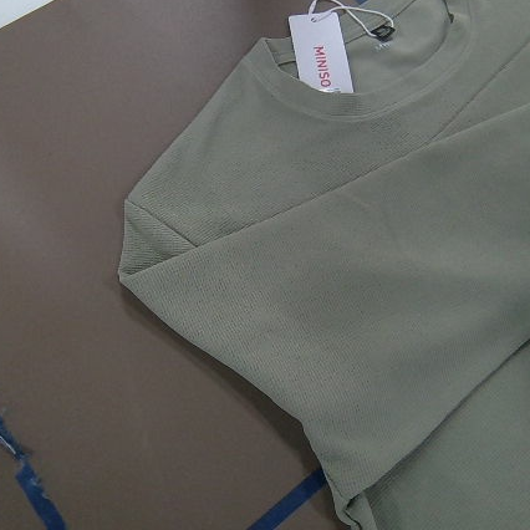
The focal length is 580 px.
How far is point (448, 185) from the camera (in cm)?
42.3
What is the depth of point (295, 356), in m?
0.374
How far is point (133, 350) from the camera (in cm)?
36.9
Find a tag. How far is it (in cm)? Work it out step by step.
Pixel: (319, 44)
Edges: (296, 58), (345, 49)
Size in the image = √((345 - 296)² + (58 - 49)²) = 50 px
Physical size ≈ 4.0 cm
Distance from the camera = focal length × physical size / size in the image = 580 × 4.0 / 50 = 46.4 cm
